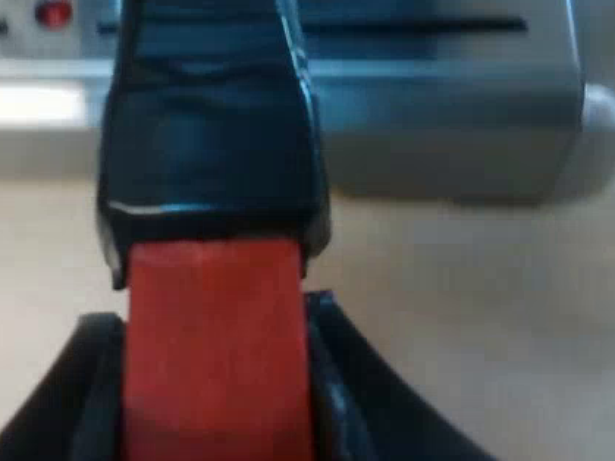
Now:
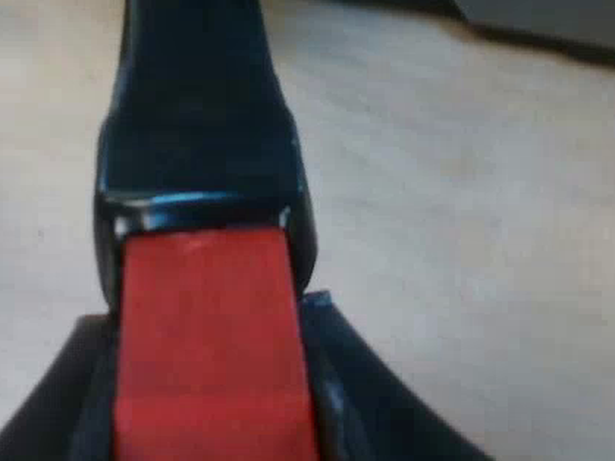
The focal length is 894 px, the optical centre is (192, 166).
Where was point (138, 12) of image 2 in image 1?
moved
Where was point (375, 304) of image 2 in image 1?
out of view
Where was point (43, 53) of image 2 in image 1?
out of view
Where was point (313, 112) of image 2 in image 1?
hidden
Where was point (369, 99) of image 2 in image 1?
hidden
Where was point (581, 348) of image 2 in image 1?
out of view
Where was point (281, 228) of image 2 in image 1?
on the gripper
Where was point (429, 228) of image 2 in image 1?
hidden
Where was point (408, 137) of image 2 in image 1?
hidden
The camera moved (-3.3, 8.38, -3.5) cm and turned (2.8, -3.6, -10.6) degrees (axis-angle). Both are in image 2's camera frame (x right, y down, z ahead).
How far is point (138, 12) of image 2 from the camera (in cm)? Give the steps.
Same point in image 1: it moved, so can't triangulate
Estimated depth ≈ 13.5 cm
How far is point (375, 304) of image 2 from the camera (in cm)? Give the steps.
Same point in image 1: out of view, so can't triangulate
Estimated depth ≈ 28.4 cm
